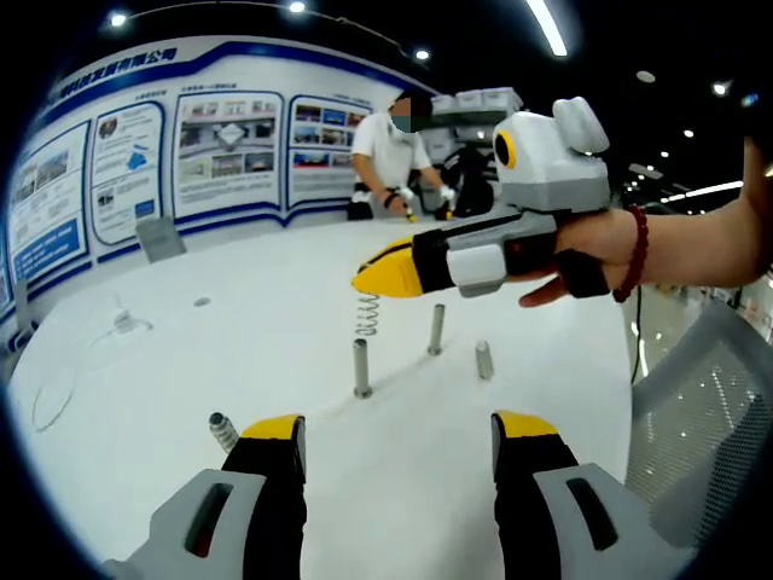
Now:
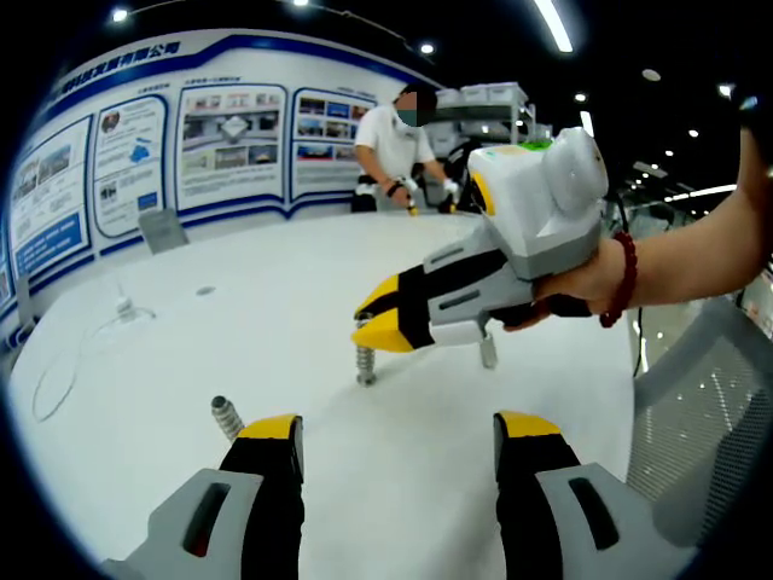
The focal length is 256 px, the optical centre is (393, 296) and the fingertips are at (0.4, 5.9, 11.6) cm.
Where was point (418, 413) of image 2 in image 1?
[414, 424]
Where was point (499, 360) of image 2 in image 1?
[495, 370]
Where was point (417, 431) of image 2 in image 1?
[413, 442]
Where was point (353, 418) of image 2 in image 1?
[350, 428]
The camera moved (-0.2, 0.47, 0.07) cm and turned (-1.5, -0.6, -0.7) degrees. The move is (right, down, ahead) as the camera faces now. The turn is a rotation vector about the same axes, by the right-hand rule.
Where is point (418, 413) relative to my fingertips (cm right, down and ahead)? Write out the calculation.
Match in image 1: (414, 424)
Lens distortion: small
Without the rotation = (414, 424) rotated by (1.5, 0.6, 0.7) degrees = (415, 416)
Shift in x = 415 − 418 = -3 px, too small to triangulate
Depth by eye ≈ 19.3 cm
Right of the camera ≈ 2.1 cm
Down from the camera ≈ 9.6 cm
Offset = (right, down, depth) − fingertips = (2.1, 9.6, 19.3) − (0.4, 5.9, 11.6) = (1.7, 3.7, 7.7) cm
Between the fingers? no
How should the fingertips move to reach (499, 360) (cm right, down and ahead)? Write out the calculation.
Match in image 1: (495, 370)
Lens distortion: small
Without the rotation = (495, 370) rotated by (1.5, 0.6, 0.7) degrees = (496, 364)
Shift in y = 364 − 360 = 4 px, too small to triangulate
Depth by eye ≈ 25.6 cm
Right of the camera ≈ 11.6 cm
Down from the camera ≈ 7.0 cm
Offset = (right, down, depth) − fingertips = (11.6, 7.0, 25.6) − (0.4, 5.9, 11.6) = (11.2, 1.1, 14.0) cm
Between the fingers? no
